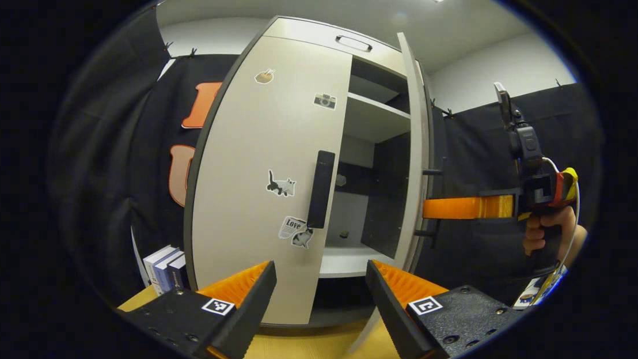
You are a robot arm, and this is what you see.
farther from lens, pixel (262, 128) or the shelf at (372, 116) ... the shelf at (372, 116)
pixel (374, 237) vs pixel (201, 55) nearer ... pixel (374, 237)
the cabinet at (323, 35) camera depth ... 15.1 inches
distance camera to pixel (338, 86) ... 14.6 inches
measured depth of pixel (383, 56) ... 16.9 inches
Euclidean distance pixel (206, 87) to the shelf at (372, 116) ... 34.0 inches
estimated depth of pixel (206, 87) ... 28.5 inches
